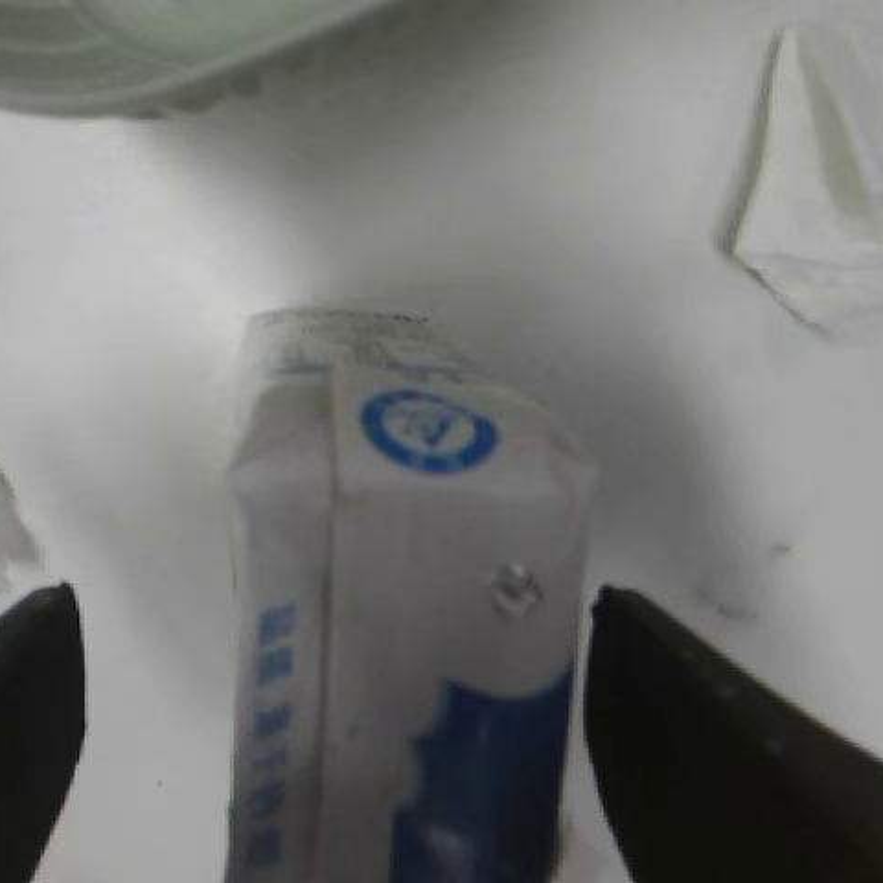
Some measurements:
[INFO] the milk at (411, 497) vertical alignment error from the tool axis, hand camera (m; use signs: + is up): +0.034
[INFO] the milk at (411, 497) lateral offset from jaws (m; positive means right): +0.007
